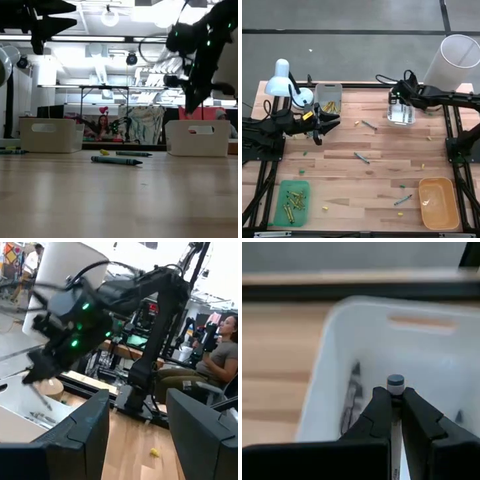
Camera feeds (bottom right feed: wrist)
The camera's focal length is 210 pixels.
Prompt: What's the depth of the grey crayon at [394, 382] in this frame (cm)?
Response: 9.6 cm

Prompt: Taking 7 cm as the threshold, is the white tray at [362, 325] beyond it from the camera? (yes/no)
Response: Yes

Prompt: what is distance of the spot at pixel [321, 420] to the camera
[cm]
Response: 16.9 cm

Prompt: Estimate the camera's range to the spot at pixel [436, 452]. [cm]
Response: 5.3 cm

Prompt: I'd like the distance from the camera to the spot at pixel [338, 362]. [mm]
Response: 190 mm

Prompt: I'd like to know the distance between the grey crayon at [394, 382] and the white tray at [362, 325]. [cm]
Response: 8.6 cm

